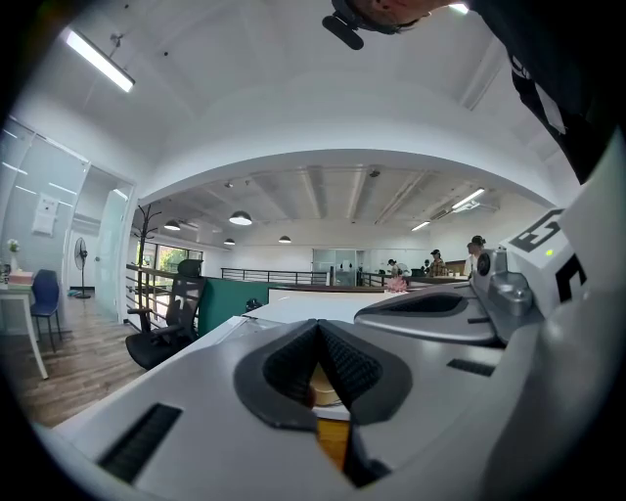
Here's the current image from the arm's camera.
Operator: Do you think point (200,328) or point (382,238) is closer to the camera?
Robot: Point (200,328).
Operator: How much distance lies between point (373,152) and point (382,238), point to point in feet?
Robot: 14.2 feet.
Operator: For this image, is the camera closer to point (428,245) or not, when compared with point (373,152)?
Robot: No.
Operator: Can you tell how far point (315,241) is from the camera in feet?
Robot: 17.2 feet.
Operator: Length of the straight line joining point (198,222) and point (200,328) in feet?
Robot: 15.8 feet.
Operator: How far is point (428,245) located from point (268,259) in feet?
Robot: 19.6 feet.
